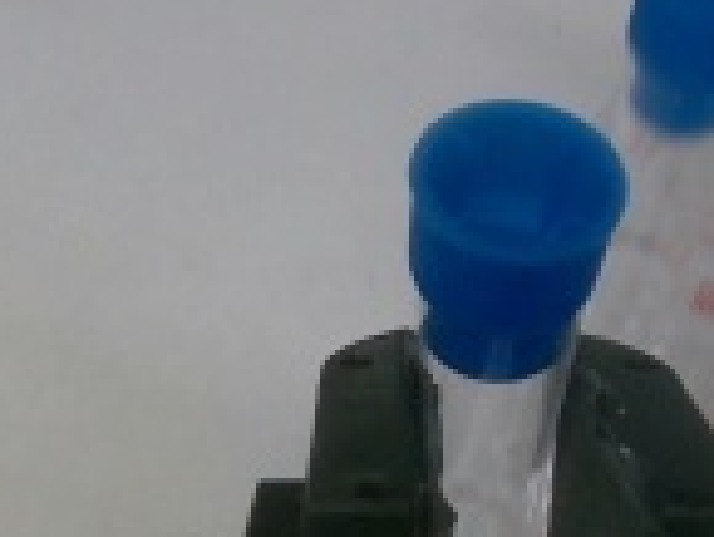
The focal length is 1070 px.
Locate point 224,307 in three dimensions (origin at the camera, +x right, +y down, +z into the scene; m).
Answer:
(-0.030, 0.009, 0.242)

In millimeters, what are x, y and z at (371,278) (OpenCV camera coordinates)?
(3, 3, 245)

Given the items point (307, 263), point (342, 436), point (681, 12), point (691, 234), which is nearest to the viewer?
point (342, 436)

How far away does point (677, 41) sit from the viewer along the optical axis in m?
0.116

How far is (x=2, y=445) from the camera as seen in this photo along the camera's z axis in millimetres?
222

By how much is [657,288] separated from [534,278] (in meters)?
0.090

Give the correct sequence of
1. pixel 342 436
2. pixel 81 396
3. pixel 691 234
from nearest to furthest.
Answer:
1. pixel 342 436
2. pixel 691 234
3. pixel 81 396

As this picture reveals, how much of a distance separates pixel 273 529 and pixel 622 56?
0.767 ft

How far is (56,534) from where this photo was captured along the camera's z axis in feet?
0.681

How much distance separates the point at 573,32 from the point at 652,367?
21.8 centimetres

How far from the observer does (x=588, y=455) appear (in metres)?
0.085

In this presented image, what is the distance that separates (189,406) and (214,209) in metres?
0.057

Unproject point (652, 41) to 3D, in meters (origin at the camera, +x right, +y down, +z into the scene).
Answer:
(0.032, -0.024, 0.119)

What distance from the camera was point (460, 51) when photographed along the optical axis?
0.296 meters

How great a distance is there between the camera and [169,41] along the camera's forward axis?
1.003 feet

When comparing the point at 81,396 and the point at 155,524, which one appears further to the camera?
the point at 81,396

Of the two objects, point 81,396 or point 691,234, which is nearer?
point 691,234

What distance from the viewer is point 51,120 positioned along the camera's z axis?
0.287 m

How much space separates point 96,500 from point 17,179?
3.86 inches

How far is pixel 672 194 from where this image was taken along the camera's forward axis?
161 millimetres

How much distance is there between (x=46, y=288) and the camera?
0.250 meters

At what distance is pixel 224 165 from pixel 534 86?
8.3cm

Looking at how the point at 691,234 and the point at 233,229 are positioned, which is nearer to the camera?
the point at 691,234
